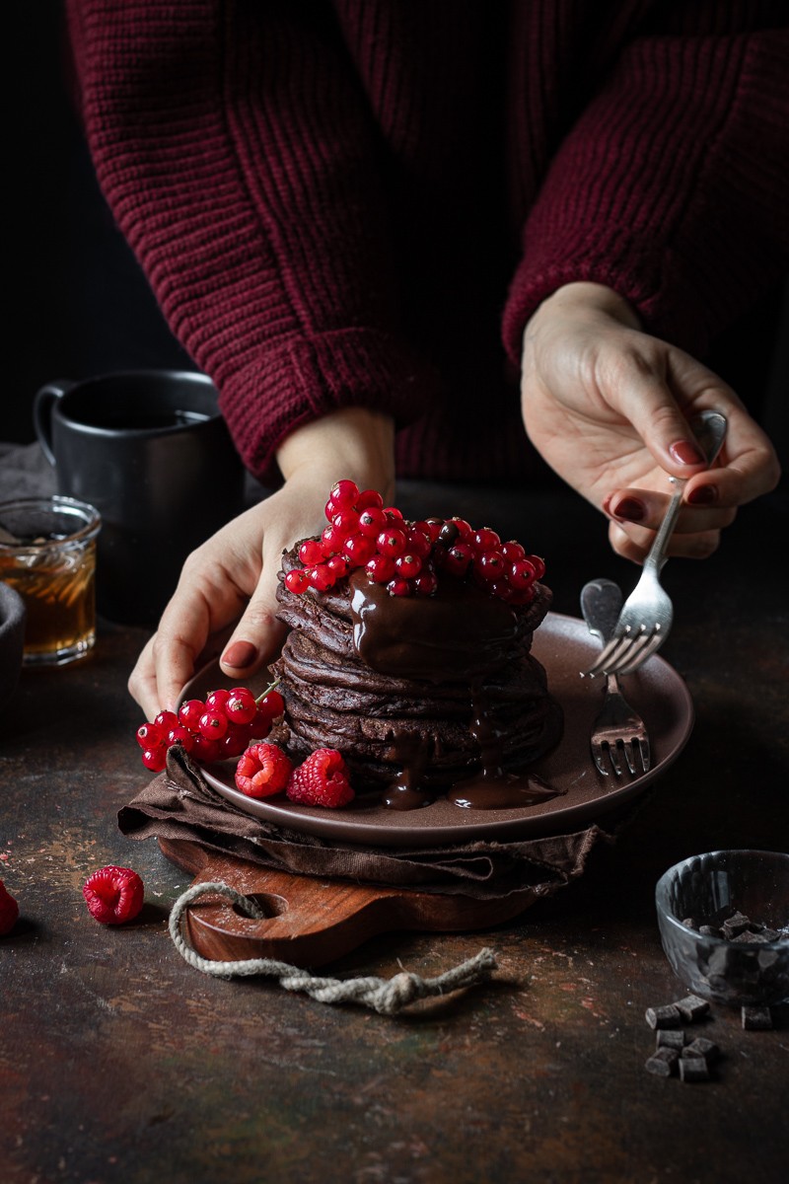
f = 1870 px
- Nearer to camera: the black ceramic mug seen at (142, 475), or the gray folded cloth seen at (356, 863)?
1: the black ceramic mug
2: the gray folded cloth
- 2
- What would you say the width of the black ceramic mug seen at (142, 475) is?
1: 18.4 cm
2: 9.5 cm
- 2
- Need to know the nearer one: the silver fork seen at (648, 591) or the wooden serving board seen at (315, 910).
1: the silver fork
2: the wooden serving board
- 2
